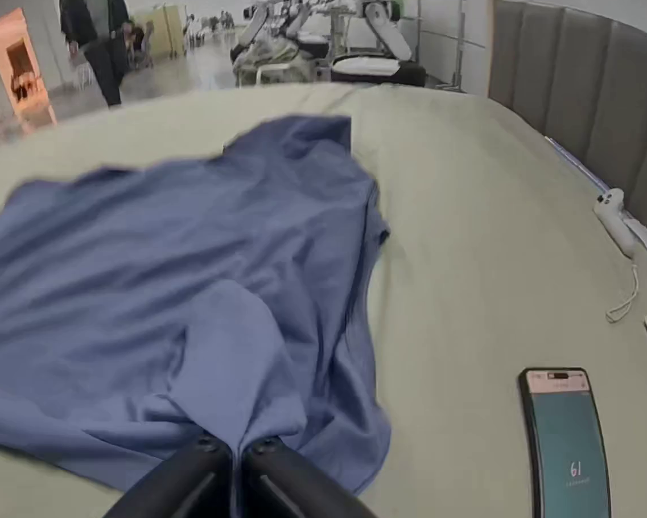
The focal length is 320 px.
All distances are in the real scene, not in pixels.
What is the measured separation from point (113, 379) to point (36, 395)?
73mm

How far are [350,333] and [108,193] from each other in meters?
0.35

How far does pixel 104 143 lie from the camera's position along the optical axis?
566 mm

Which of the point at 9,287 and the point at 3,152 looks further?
the point at 3,152

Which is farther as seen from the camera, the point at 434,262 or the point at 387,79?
the point at 387,79

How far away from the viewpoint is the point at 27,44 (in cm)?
383.9

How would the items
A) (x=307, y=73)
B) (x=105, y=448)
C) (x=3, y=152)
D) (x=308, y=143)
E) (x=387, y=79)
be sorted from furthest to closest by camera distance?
(x=387, y=79) → (x=307, y=73) → (x=3, y=152) → (x=308, y=143) → (x=105, y=448)

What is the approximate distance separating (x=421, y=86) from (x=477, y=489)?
102.76 inches

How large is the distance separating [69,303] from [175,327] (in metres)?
0.13

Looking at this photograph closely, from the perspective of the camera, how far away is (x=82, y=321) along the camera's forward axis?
21.6 centimetres

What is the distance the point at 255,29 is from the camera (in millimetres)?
3076

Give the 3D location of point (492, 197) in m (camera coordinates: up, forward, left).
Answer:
(0.089, 0.428, -0.244)

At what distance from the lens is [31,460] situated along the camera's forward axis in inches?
4.92

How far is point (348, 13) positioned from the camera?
2.82 m

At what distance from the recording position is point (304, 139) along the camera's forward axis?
17.34 inches

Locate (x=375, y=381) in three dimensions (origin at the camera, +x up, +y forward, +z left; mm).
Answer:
(-84, 218, -40)

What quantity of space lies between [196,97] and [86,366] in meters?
0.86

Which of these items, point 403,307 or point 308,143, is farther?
point 308,143

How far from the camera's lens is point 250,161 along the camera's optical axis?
410 millimetres

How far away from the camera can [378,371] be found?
8.89 inches

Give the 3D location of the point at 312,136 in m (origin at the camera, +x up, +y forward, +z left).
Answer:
(0.173, 0.444, 0.009)

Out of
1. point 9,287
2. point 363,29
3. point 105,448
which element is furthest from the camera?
point 363,29

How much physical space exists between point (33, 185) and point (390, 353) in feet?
2.00
